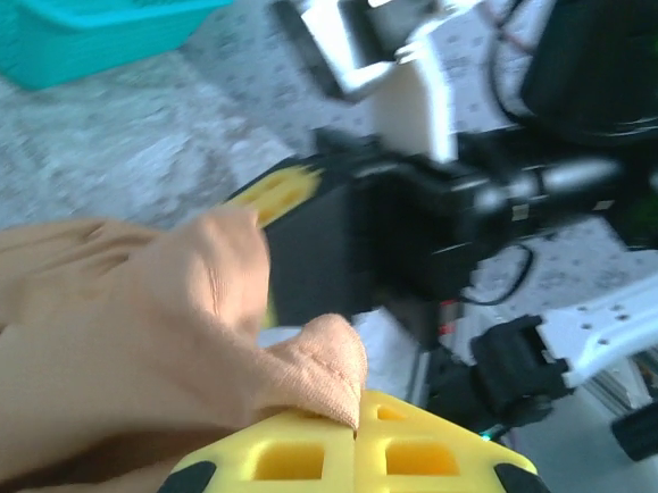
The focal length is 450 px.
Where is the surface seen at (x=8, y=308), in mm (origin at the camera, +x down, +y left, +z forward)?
(40, 207, 293)

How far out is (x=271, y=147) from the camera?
2.106ft

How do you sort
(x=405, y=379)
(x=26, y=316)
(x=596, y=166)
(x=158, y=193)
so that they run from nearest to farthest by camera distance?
(x=596, y=166) < (x=26, y=316) < (x=158, y=193) < (x=405, y=379)

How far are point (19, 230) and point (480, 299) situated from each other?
0.633 meters

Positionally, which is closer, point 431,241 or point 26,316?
point 431,241

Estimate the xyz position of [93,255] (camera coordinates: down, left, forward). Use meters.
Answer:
(0.007, 0.179, 0.345)

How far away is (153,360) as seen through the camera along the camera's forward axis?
0.101 meters

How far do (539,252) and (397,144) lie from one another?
0.599 meters

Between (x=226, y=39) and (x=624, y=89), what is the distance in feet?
2.145

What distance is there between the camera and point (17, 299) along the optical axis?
302 millimetres

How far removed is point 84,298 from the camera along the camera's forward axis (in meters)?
0.315

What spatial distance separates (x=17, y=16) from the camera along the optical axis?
1.208 ft

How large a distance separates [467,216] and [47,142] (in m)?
0.406

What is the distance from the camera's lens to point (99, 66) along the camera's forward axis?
49.8 centimetres

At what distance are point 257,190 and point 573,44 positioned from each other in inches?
5.09

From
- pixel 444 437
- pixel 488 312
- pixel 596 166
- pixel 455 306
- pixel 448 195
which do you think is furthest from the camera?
pixel 488 312

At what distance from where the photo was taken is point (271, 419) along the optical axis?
0.077 meters

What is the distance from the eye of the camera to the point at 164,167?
1.575ft

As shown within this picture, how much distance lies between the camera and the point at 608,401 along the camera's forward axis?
2.547ft

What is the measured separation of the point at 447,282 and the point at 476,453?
0.314 feet

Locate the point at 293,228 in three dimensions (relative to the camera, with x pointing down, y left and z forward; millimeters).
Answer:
(-6, 12, 153)

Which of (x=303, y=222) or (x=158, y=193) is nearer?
(x=303, y=222)

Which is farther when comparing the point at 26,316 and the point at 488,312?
the point at 488,312
